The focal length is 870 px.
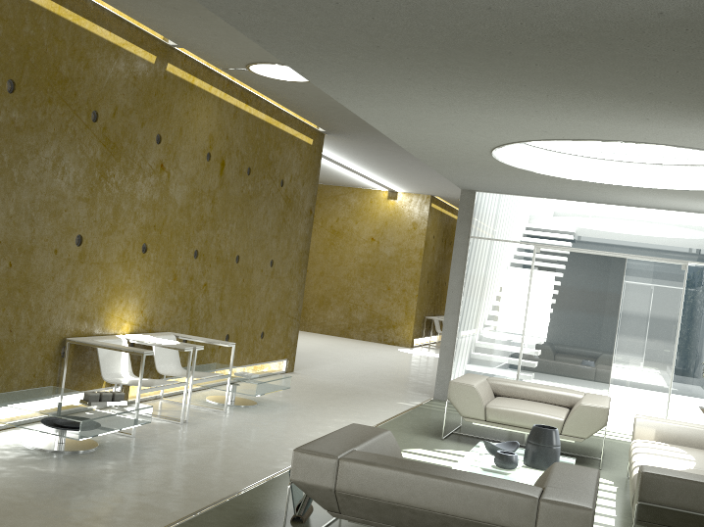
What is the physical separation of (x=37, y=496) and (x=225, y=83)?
5.22 m

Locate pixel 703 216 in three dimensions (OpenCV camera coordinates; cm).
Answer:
(412, -54, 1025)

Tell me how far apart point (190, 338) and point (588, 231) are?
201 inches

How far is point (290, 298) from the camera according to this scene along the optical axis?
11501 mm

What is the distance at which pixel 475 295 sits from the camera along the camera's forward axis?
36.1 feet

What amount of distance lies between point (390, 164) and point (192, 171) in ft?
20.2

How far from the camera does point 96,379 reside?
24.3 feet

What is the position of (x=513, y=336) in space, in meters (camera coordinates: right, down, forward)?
(2.01, 0.91, 10.84)

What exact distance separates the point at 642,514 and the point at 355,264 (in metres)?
14.1

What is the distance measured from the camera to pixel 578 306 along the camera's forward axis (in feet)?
34.7

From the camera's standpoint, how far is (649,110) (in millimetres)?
5324

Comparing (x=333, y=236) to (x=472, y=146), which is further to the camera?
(x=333, y=236)

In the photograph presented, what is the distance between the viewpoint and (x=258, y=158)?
9.99 metres

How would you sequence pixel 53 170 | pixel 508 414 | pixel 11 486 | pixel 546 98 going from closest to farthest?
pixel 11 486
pixel 546 98
pixel 53 170
pixel 508 414

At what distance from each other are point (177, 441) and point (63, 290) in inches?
58.7

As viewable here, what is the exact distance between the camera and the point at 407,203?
1870cm

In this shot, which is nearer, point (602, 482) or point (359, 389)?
point (602, 482)

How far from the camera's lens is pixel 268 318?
10.8 m

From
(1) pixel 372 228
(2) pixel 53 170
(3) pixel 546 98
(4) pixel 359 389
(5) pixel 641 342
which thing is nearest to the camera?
(3) pixel 546 98

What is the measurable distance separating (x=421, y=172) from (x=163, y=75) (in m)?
7.66

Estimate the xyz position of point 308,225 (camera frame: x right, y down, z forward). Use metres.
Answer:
(-0.59, -0.51, 11.79)

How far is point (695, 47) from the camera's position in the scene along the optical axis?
3.96m

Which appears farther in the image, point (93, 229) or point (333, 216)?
point (333, 216)
